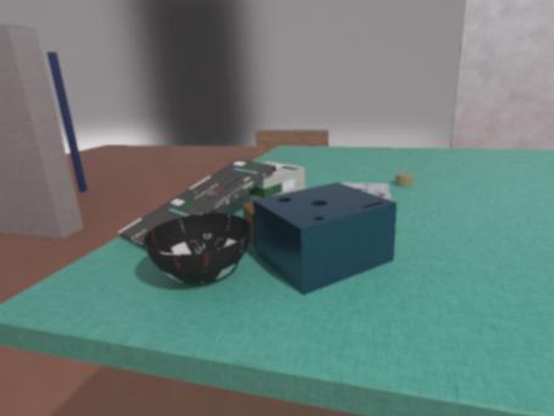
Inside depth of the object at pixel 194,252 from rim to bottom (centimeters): 4
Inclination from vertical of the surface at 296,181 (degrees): 0
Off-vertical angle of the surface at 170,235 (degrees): 20
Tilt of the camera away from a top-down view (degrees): 71
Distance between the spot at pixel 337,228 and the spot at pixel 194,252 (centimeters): 18
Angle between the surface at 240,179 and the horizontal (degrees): 16
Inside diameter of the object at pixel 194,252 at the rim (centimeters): 11
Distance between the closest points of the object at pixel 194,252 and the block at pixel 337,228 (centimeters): 1
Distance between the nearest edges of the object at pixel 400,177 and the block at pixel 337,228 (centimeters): 25
